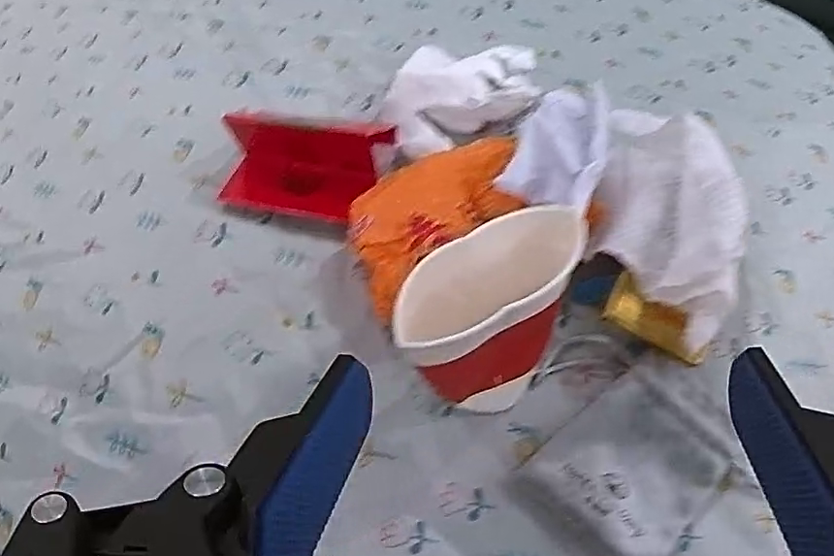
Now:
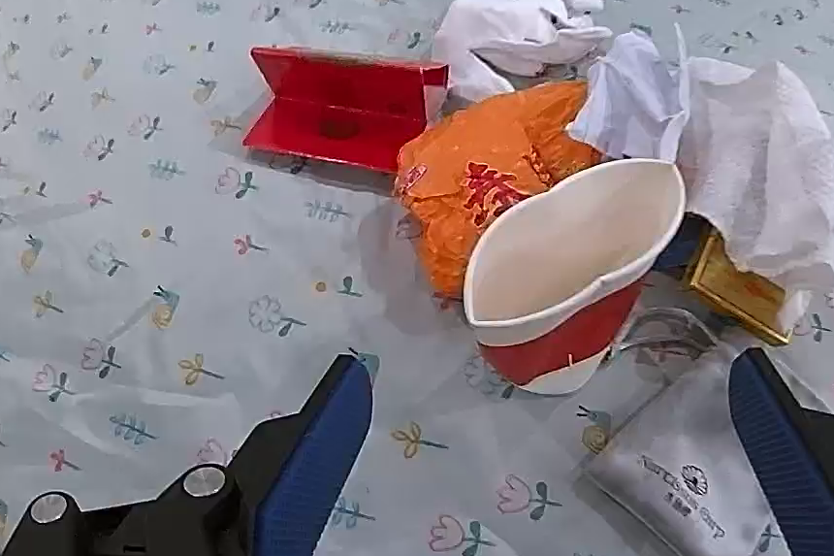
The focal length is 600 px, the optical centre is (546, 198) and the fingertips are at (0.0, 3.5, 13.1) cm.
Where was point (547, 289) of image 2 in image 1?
[464, 319]
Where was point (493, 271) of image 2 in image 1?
[419, 304]
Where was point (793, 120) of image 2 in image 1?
[701, 164]
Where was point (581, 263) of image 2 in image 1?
[494, 297]
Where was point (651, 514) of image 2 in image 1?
[574, 516]
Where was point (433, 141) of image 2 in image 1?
[380, 194]
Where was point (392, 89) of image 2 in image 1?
[345, 149]
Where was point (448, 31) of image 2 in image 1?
[396, 95]
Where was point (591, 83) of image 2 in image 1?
[520, 139]
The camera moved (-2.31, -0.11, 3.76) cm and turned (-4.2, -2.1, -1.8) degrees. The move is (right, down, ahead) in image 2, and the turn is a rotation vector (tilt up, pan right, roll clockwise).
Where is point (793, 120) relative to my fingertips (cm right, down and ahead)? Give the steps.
Match in image 1: (701, 164)
Lens distortion: too large to triangulate
Estimated depth ≈ 25.0 cm
Right of the camera ≈ 11.0 cm
Down from the camera ≈ -3.5 cm
Offset = (right, down, depth) − fingertips = (11.0, -3.5, 25.0) − (0.0, 3.5, 13.1) = (11.0, -7.0, 11.9) cm
Would the fingertips close on that exact spot? no
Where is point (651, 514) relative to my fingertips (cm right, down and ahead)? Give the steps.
Match in image 1: (574, 516)
Lens distortion: too large to triangulate
Estimated depth ≈ 20.0 cm
Right of the camera ≈ 3.9 cm
Down from the camera ≈ 11.9 cm
Offset = (right, down, depth) − fingertips = (3.9, 11.9, 20.0) − (0.0, 3.5, 13.1) = (3.9, 8.4, 6.9) cm
Would the fingertips close on that exact spot? no
